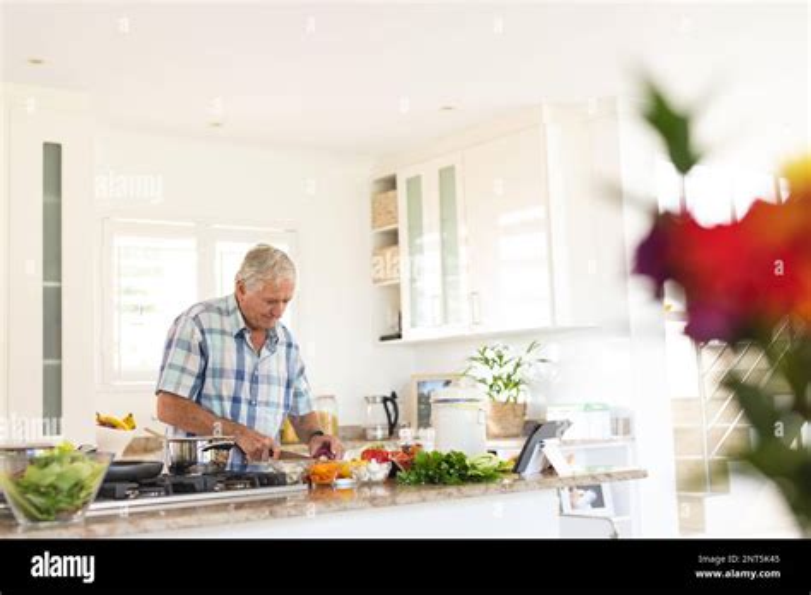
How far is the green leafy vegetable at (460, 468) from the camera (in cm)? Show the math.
Edge pixels: (399, 469), (511, 469)
Real size ≈ 28.2 cm
Apparent size = 511 − 399 = 112 px
Focal length ≈ 1010 px
Distance = focal length × real size / apparent size = 1010 × 28.2 / 112 = 254.3 cm
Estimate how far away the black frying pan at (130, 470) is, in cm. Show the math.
Edge pixels: (106, 471), (162, 471)
Real size ≈ 12.8 cm
Apparent size = 162 − 106 = 56 px
Distance = focal length × real size / apparent size = 1010 × 12.8 / 56 = 230.9 cm
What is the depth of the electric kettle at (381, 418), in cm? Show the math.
Edge pixels: (381, 394), (381, 440)
Real size ≈ 27.7 cm
Apparent size = 440 − 394 = 46 px
Distance = focal length × real size / apparent size = 1010 × 27.7 / 46 = 608.2 cm
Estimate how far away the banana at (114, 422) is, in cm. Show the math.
Edge pixels: (95, 421), (129, 426)
Real size ≈ 16.8 cm
Apparent size = √((129 − 95)² + (426 − 421)²) = 34 px
Distance = focal length × real size / apparent size = 1010 × 16.8 / 34 = 499.1 cm
